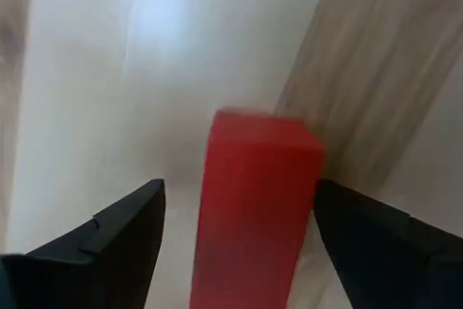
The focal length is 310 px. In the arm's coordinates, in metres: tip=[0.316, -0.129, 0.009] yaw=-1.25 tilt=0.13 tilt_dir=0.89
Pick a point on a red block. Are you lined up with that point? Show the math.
Red block: pixel (255, 205)
Where the gripper would land: (238, 195)
Gap right in the image ≈ 0.005 m
Gap up in the image ≈ 0.005 m (measured in the arm's xy plane; from this camera angle, the point appears below the landing spot)
Image right, in the arm's axes = (cos(yaw), sin(yaw)) = (cos(-1.25), sin(-1.25)) = (0.315, -0.949)
Image up, in the arm's axes = (-sin(yaw), cos(yaw)) = (0.949, 0.315)
Move = gap right * image right + gap up * image up = 0.005 * (0.315, -0.949) + 0.005 * (0.949, 0.315) = (0.006, -0.003) m
Goal = tip + move = (0.316, -0.129) + (0.006, -0.003) = (0.322, -0.132) m
Distance to move = sqrt(0.006^2 + (-0.003)^2) = 0.007 m
Lined up (within 0.02 m)? 0.007 < 0.02, so yes
